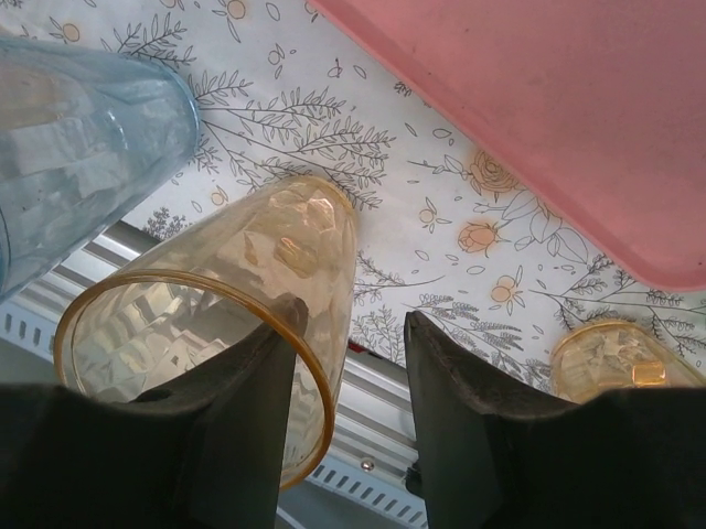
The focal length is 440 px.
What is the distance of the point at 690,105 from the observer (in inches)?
7.48

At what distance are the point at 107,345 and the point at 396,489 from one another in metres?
0.271

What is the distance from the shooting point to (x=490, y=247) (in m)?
0.237

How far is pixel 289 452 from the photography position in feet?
0.437

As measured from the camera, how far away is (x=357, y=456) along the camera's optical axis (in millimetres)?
325

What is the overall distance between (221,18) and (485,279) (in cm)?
19.1

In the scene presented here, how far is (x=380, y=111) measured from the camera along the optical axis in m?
0.213

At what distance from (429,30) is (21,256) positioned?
0.580ft

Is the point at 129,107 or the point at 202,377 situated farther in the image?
the point at 129,107

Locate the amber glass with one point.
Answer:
(265, 243)

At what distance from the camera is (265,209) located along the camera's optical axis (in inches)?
6.31

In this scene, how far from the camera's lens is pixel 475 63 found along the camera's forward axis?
0.195 meters

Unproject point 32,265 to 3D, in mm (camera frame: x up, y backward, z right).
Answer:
(-1, -125, -94)

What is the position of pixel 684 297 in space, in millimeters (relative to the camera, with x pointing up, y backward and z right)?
(-19, -234, 179)

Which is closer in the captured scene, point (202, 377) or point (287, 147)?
point (202, 377)

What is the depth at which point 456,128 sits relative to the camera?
212mm

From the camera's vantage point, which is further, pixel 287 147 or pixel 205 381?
pixel 287 147

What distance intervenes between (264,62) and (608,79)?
0.520 ft
